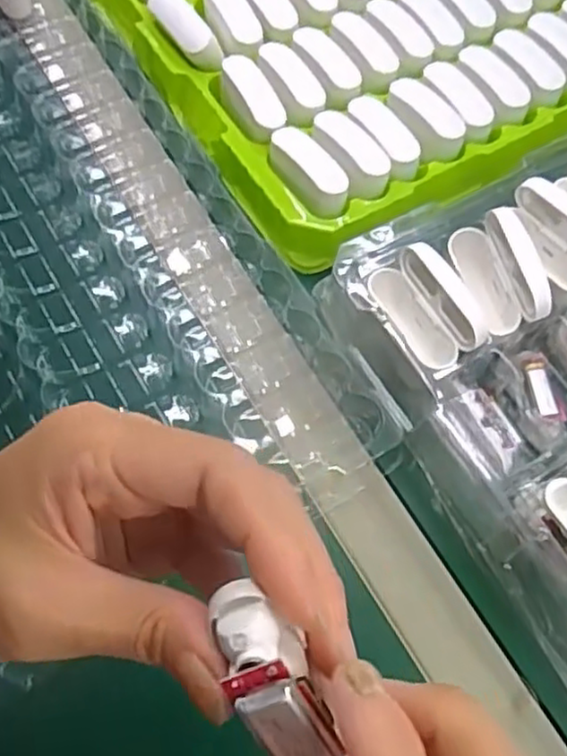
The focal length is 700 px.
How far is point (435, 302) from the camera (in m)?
0.361
